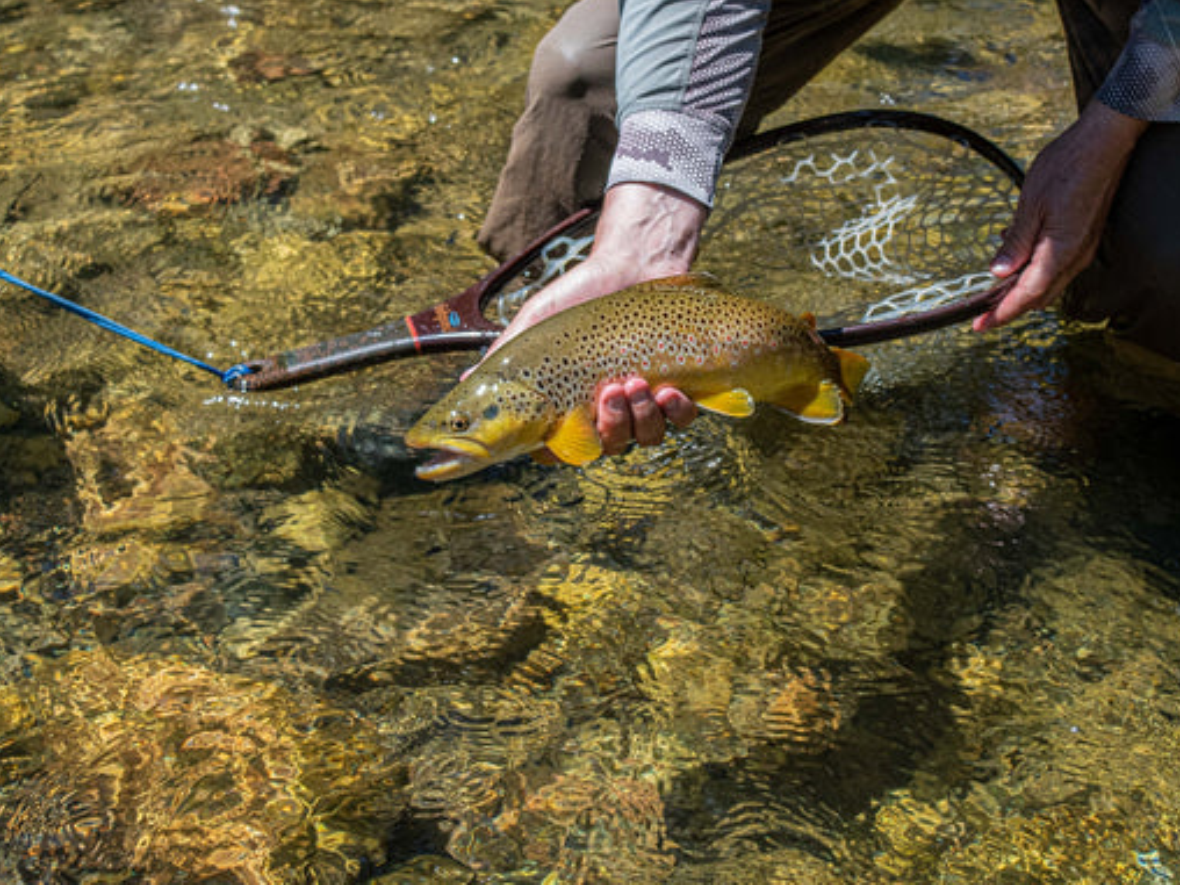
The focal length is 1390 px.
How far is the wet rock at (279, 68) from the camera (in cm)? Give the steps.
Edges: (228, 64), (318, 68)
Real span: about 32.5 cm
Apparent span = sqrt((318 - 228)^2 + (68 - 64)^2) = 90 px
Distance = focal length * real span / apparent span = 1390 * 32.5 / 90 = 501.9 cm
